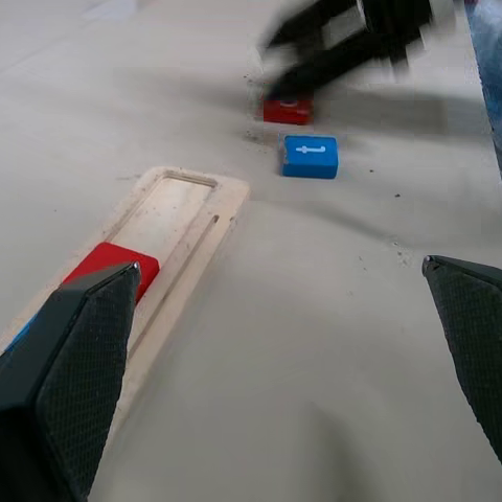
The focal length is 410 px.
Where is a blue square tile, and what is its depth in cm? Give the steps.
Position in the image: (311, 156)
Edges: (284, 155), (338, 158)
Size in pixels = sqrt((338 - 284)**2 + (158 - 155)**2) = 54 px
Actual size ~ 3.1 cm
Depth = focal length * actual size / size in pixels = 410 * 3.1 / 54 = 23.5 cm
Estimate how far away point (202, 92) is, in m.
0.322
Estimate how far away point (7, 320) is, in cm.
16.5
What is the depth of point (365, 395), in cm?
14.3
